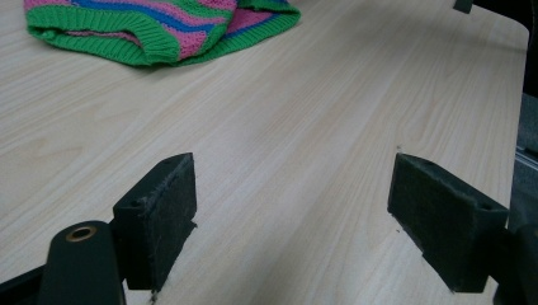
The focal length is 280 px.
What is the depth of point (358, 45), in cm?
27.0
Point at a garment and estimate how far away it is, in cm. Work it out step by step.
Location: (159, 29)
Endpoints: (31, 33), (279, 33)
Span in the image = 279 − 31 = 248 px
Real span ≈ 19.8 cm
Distance = focal length × real span / span in the image = 280 × 19.8 / 248 = 22.4 cm
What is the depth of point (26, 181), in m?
0.147
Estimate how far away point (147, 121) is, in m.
0.181
